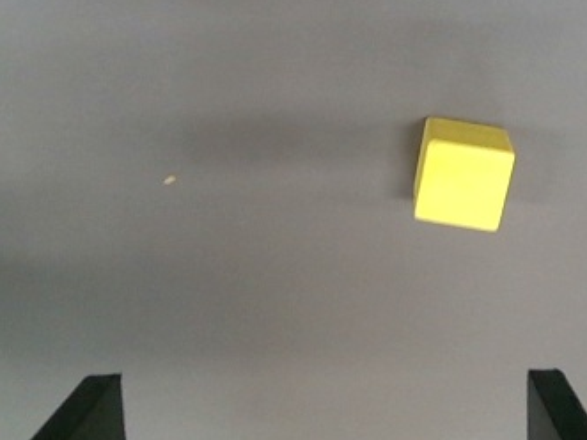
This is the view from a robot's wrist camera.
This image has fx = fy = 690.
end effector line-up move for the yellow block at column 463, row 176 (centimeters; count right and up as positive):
[7, 1]
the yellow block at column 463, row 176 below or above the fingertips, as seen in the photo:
above
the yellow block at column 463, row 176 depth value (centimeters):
40
